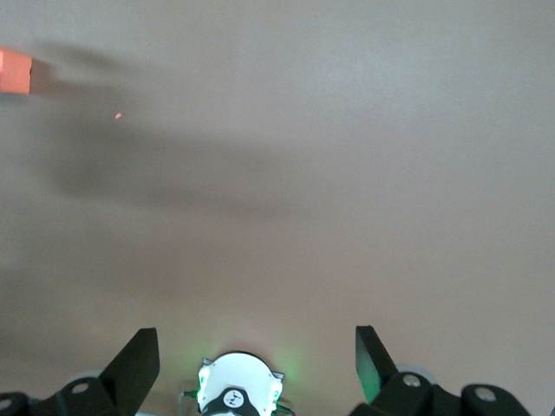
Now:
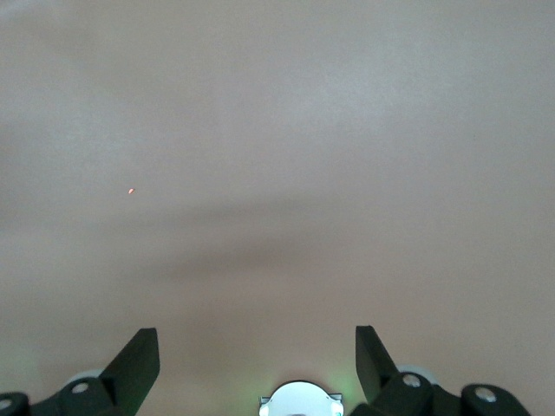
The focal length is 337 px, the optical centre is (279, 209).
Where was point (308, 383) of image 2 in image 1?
[253, 357]
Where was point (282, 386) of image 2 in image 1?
[227, 354]
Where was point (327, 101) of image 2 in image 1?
[359, 79]
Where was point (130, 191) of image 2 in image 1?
[117, 116]
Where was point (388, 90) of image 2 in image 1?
[428, 87]
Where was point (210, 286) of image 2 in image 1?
[180, 239]
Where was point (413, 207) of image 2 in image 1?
[411, 217]
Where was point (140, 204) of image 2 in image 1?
[125, 132]
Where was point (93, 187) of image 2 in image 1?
[75, 99]
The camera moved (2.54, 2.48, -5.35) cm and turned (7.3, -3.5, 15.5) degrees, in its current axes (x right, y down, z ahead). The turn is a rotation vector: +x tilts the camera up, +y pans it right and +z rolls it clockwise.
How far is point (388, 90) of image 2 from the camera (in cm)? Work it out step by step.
Match in image 1: (428, 87)
Lens distortion: small
Without the rotation = (428, 87) rotated by (-7.3, 3.5, -15.5) degrees = (414, 94)
Shift in x = 414 - 388 = 26 px
Pixels from centre = 414 - 279 = 135 px
Depth = (focal length · move right - pixels from centre · move ahead) / shift = (337 · 2.54 - 135 · (-5.35)) / 26 = (855.98 - (-722.25)) / 26 = 1578.23 / 26 = 60.7 cm
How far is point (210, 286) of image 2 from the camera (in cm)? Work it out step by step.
Match in image 1: (180, 239)
Lens distortion: small
Without the rotation = (180, 239) rotated by (-7.3, 3.5, -15.5) degrees = (217, 305)
Shift in y = 305 - 286 = 19 px
Pixels from centre = 305 - 209 = 96 px
Depth = (focal length · move down - pixels from centre · move ahead) / shift = (337 · 2.48 - 96 · (-5.35)) / 19 = (835.76 - (-513.6)) / 19 = 1349.36 / 19 = 71.0 cm
